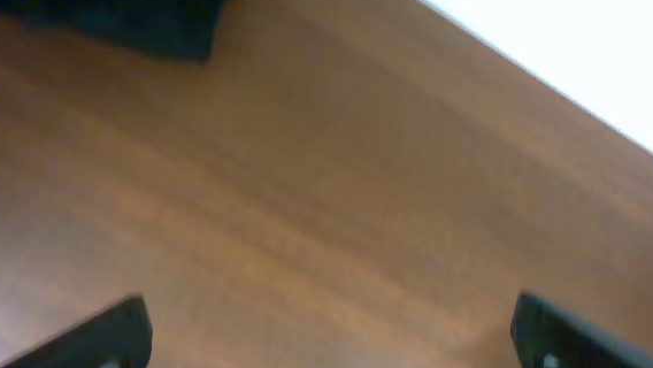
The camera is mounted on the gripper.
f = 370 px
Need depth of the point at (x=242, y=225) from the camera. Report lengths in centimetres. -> approximately 43.8 centimetres
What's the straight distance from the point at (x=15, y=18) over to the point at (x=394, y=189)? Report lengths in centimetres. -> approximately 49.5 centimetres
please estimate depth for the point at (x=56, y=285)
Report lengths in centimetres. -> approximately 37.9 centimetres
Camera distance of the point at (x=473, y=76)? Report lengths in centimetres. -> approximately 58.4 centimetres
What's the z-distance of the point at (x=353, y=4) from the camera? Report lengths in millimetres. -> approximately 561 millimetres
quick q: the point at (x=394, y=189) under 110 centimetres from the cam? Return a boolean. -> true
